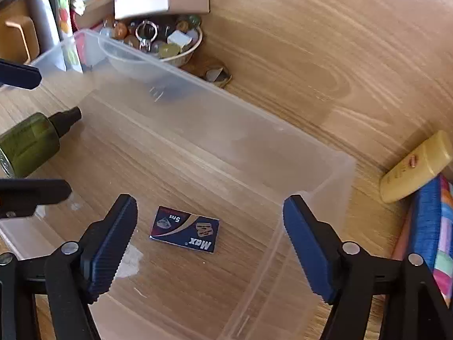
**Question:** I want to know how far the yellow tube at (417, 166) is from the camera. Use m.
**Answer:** 0.176 m

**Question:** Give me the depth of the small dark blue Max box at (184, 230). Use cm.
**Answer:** 17.1 cm

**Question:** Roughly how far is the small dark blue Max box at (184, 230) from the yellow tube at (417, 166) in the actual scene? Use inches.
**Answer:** 9.0 in

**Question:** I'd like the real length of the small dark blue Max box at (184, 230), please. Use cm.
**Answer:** 4.8 cm

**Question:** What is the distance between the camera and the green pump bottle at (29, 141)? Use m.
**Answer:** 0.157 m

